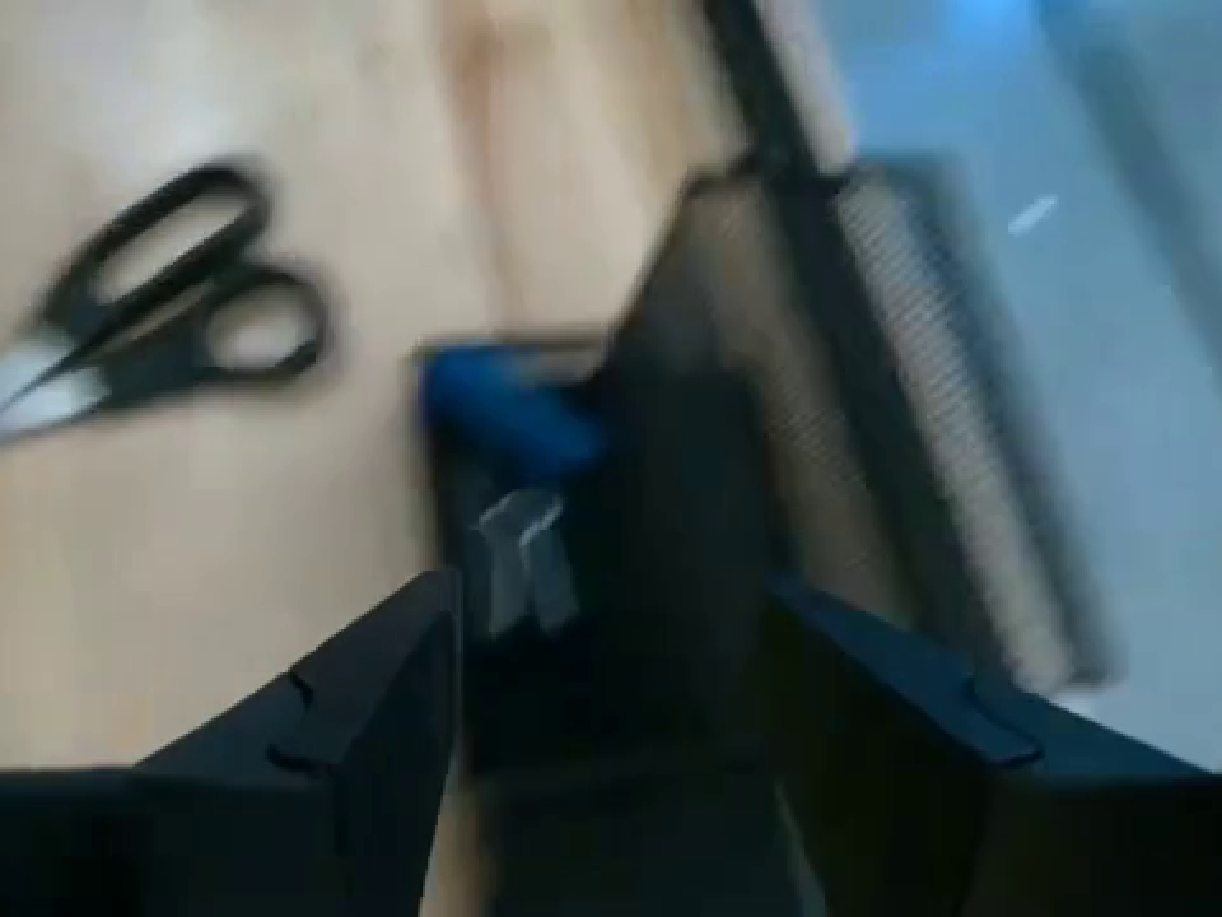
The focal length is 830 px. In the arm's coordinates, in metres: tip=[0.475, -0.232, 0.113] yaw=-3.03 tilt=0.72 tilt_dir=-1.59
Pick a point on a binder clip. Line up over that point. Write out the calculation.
Binder clip: pixel (520, 559)
Going straight down, the gripper lands at: (523, 680)
Gap right in the picture ≈ -0.002 m
Gap up in the picture ≈ 0.031 m
Picture right, in the arm's axes = (cos(yaw), sin(yaw)) = (cos(-3.03), sin(-3.03)) = (-0.994, -0.111)
Picture up, in the arm's axes = (-sin(yaw), cos(yaw)) = (0.111, -0.994)
Move = gap right × picture right + gap up × picture up = -0.002 × (-0.994, -0.111) + 0.031 × (0.111, -0.994) = (0.005, -0.031) m
New position = tip + move = (0.475, -0.232) + (0.005, -0.031) = (0.480, -0.263) m
Length of the move = √(0.005² + (-0.031)²) = 0.031 m
Lined up before moving (within 0.02 m)? 0.031 ≥ 0.02, so no
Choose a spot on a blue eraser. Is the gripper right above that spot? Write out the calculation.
Blue eraser: pixel (505, 408)
Going straight down, the gripper lands at: (523, 680)
Gap right in the picture ≈ -0.008 m
Gap up in the picture ≈ 0.064 m
Picture right, in the arm's axes = (cos(yaw), sin(yaw)) = (cos(-3.03), sin(-3.03)) = (-0.994, -0.111)
Picture up, in the arm's axes = (-sin(yaw), cos(yaw)) = (0.111, -0.994)
Move = gap right × picture right + gap up × picture up = -0.008 × (-0.994, -0.111) + 0.064 × (0.111, -0.994) = (0.015, -0.063) m
New position = tip + move = (0.475, -0.232) + (0.015, -0.063) = (0.490, -0.295) m
Length of the move = √(0.015² + (-0.063)²) = 0.065 m
Lined up (within 0.02 m)? 0.065 ≥ 0.02, so no
